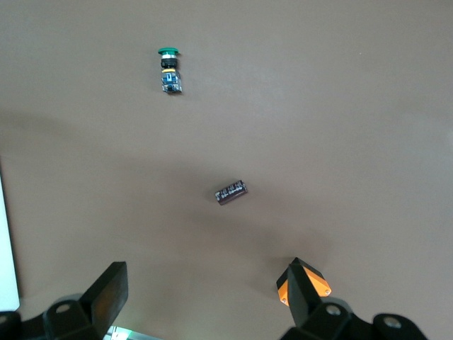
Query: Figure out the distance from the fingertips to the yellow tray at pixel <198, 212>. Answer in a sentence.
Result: I can't spot any yellow tray.
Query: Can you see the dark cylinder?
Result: Yep
